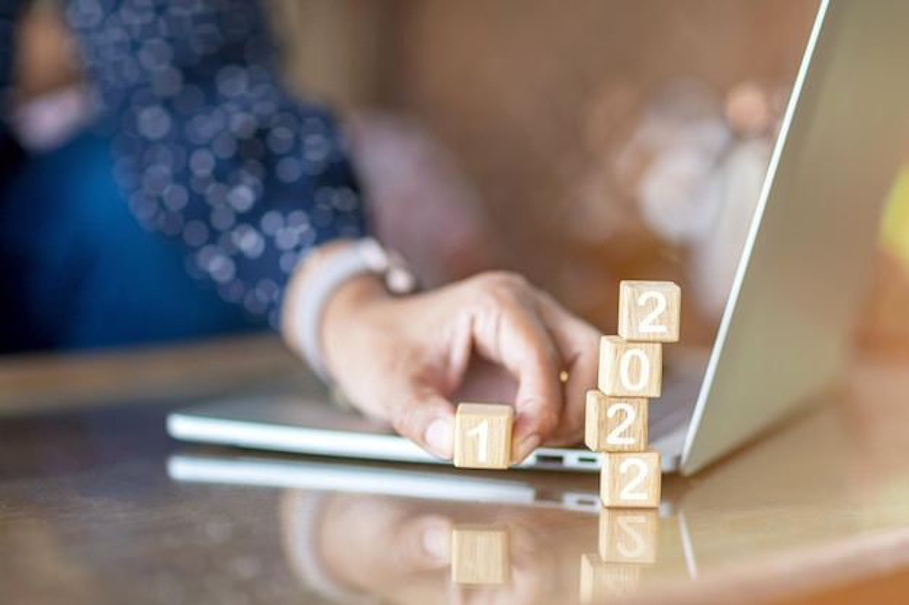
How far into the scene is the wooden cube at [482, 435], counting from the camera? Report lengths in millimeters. 648 mm.
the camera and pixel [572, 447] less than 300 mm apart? No.
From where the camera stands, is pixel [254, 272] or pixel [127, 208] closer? Pixel [254, 272].
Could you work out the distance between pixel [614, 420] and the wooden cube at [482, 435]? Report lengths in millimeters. 52 mm.
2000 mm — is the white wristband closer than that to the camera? Yes.
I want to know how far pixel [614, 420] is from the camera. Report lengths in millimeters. 634 mm.
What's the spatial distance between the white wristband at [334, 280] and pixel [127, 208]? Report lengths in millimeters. 315 mm.
